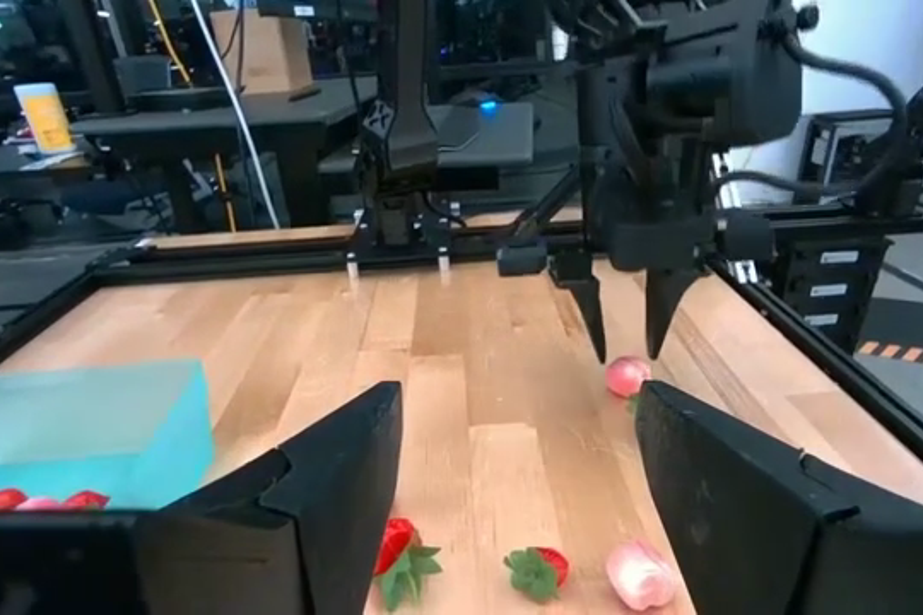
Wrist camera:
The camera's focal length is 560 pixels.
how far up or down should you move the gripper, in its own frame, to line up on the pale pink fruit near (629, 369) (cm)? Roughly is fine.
Down: 12 centimeters.
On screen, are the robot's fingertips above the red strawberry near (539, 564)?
Yes.
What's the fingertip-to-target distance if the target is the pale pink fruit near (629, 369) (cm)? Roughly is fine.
32 centimeters.
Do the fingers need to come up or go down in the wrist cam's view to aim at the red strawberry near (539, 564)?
Down.
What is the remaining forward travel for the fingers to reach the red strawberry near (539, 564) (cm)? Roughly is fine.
11 centimeters.
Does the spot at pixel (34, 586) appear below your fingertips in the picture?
Yes.
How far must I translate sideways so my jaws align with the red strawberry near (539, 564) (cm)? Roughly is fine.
Right: 2 centimeters.
